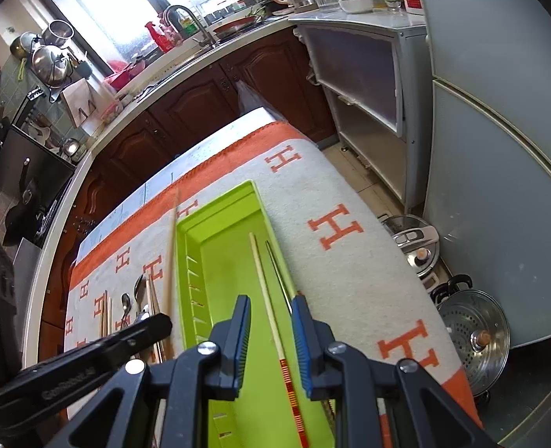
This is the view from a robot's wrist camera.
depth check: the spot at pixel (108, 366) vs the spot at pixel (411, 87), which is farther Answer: the spot at pixel (411, 87)
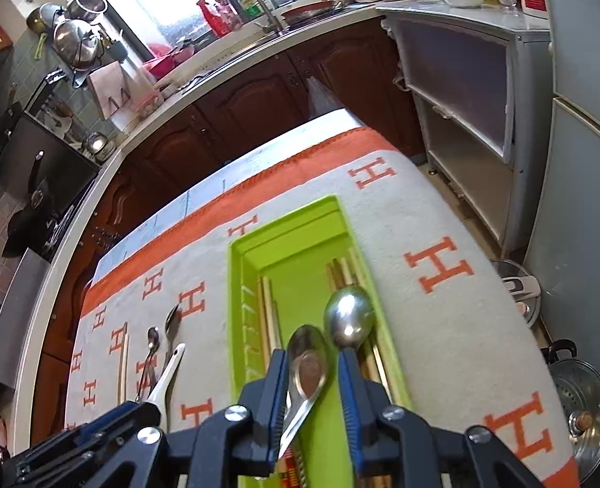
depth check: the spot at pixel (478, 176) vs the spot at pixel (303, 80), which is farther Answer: the spot at pixel (303, 80)
